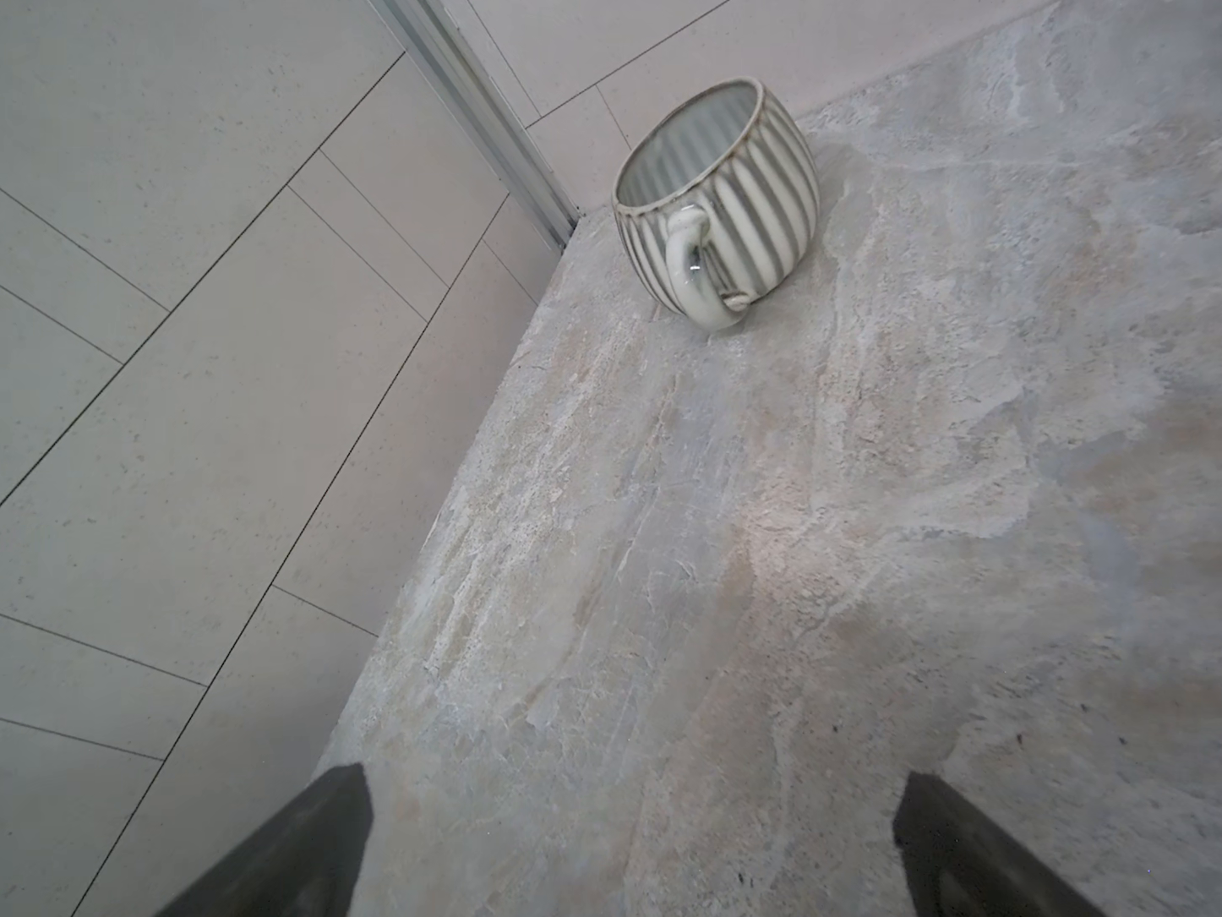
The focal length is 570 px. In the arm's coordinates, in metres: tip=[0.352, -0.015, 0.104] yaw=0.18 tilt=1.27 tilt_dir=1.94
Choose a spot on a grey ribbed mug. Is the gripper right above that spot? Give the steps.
Grey ribbed mug: at (715, 203)
Going straight down, the gripper lands at: (822, 876)
Gap right in the picture ≈ 0.026 m, ignoring height (the point only appears left of the landing spot because of the viewpoint)
Gap up in the picture ≈ 0.219 m
Picture right, in the arm's axes = (cos(yaw), sin(yaw)) = (cos(0.18), sin(0.18)) = (0.984, 0.179)
Picture up, in the arm's axes = (-sin(yaw), cos(yaw)) = (-0.179, 0.984)
Move = gap right · picture right + gap up · picture up = 0.026 · (0.984, 0.179) + 0.219 · (-0.179, 0.984) = (-0.014, 0.220) m
Target = tip + move = (0.352, -0.015) + (-0.014, 0.220) = (0.338, 0.205) m
Length of the move = √((-0.014)² + 0.220²) = 0.220 m
Lined up (within 0.02 m)? 0.220 ≥ 0.02, so no
